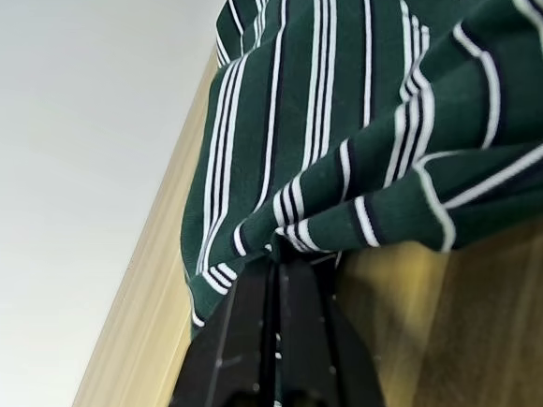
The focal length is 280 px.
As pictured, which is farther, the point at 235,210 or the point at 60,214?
the point at 60,214

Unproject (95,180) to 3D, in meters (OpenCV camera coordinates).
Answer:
(-0.315, -0.041, 0.516)

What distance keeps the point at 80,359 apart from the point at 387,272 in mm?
635

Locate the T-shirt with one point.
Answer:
(362, 127)

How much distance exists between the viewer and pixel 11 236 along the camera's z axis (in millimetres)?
465

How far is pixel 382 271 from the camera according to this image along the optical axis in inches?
3.44

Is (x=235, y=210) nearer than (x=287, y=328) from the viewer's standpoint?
No

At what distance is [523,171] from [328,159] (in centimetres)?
4.6

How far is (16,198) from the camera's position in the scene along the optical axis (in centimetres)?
47.0

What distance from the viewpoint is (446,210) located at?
67 millimetres

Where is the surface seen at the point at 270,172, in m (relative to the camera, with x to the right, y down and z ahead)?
(-0.001, -0.013, 0.126)

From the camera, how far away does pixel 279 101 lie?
13.6 cm

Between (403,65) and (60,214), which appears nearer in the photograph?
(403,65)

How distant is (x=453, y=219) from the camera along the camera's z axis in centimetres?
6.7

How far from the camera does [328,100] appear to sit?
121 millimetres

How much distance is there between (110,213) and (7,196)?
15.0 cm

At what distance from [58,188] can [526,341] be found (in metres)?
0.610

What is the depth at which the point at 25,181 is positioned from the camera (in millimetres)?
476
